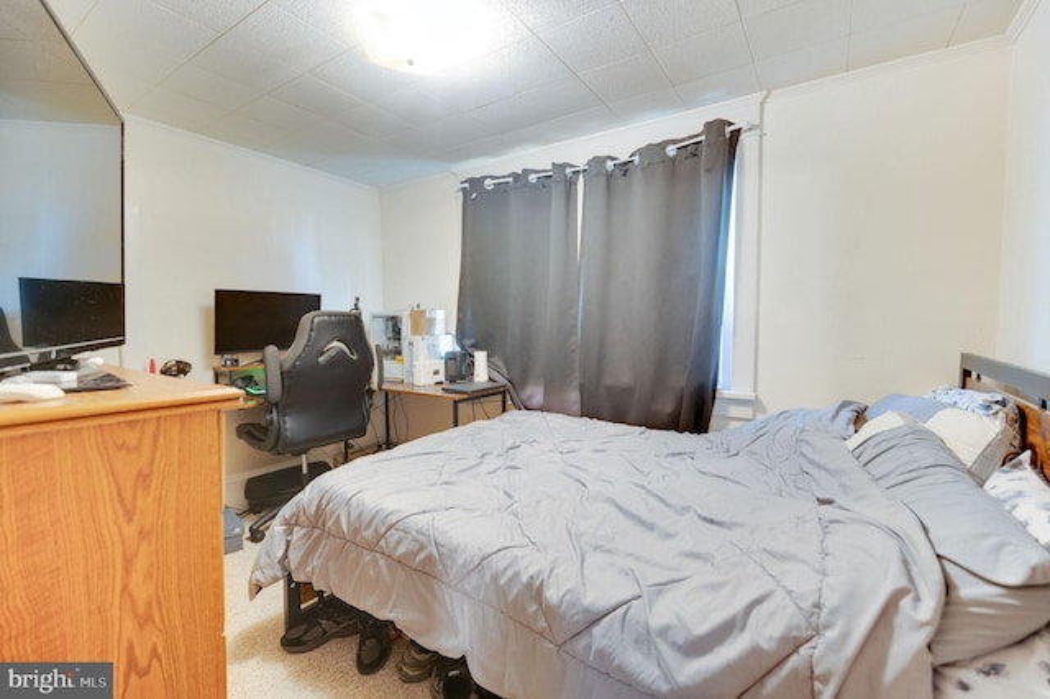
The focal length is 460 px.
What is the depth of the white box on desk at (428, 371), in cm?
331.2
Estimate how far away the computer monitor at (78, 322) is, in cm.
91.3
